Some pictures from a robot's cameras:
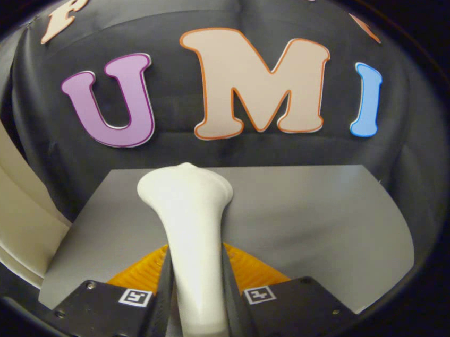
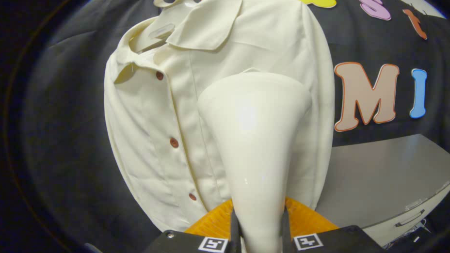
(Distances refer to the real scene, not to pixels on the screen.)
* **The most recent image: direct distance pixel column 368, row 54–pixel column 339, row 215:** 21.9 inches.
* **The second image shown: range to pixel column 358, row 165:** 9.6 inches.
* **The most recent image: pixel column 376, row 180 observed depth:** 7.1 inches.
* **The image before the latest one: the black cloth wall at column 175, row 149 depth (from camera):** 18.0 inches.
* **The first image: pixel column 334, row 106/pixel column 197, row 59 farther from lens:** Pixel column 334, row 106.
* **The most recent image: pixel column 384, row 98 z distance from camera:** 12.9 inches.
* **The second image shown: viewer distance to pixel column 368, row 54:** 11.7 inches.
